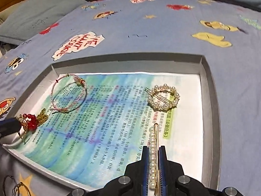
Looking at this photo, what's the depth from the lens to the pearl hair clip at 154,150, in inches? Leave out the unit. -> 5.6
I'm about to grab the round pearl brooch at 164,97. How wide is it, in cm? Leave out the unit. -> 4.2
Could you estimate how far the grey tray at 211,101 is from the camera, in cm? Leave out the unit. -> 14.7
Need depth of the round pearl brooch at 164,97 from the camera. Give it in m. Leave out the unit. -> 0.191
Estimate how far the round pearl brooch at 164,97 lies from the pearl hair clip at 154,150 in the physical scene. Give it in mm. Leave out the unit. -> 76
